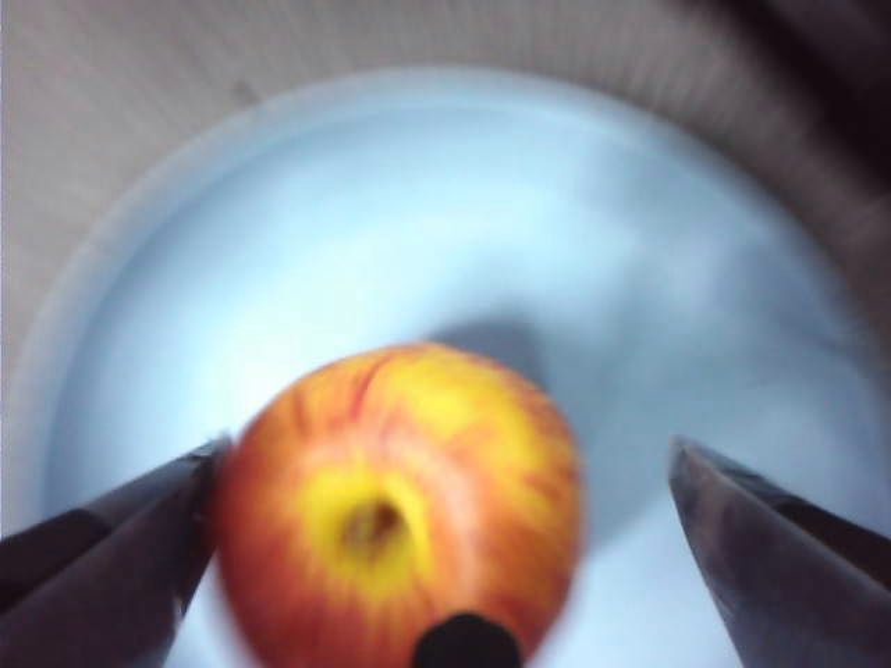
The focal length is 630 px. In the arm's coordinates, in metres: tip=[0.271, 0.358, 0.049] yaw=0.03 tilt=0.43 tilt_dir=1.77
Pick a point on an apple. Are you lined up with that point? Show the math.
Apple: pixel (397, 508)
Where the gripper would land: (461, 482)
Gap right in the image ≈ -0.008 m
Gap up in the image ≈ 0.001 m
Image right, in the arm's axes = (cos(yaw), sin(yaw)) = (cos(0.03), sin(0.03)) = (1.000, 0.030)
Image up, in the arm's axes = (-sin(yaw), cos(yaw)) = (-0.030, 1.000)
Move = gap right * image right + gap up * image up = -0.008 * (1.000, 0.030) + 0.001 * (-0.030, 1.000) = (-0.008, 0.001) m
Goal = tip + move = (0.271, 0.358) + (-0.008, 0.001) = (0.263, 0.359) m
Length of the move = sqrt((-0.008)^2 + 0.001^2) = 0.008 m
Lined up (within 0.02 m)? 0.008 < 0.02, so yes
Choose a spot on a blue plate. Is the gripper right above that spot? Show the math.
Blue plate: pixel (558, 221)
Where the gripper would land: (461, 482)
Gap right in the image ≈ 0.022 m
Gap up in the image ≈ 0.058 m
Image right, in the arm's axes = (cos(yaw), sin(yaw)) = (cos(0.03), sin(0.03)) = (1.000, 0.030)
Image up, in the arm's axes = (-sin(yaw), cos(yaw)) = (-0.030, 1.000)
Move = gap right * image right + gap up * image up = 0.022 * (1.000, 0.030) + 0.058 * (-0.030, 1.000) = (0.020, 0.059) m
Goal = tip + move = (0.271, 0.358) + (0.020, 0.059) = (0.291, 0.417) m
Length of the move = sqrt(0.020^2 + 0.059^2) = 0.062 m
Lined up (within 0.02 m)? 0.062 >= 0.02, so no
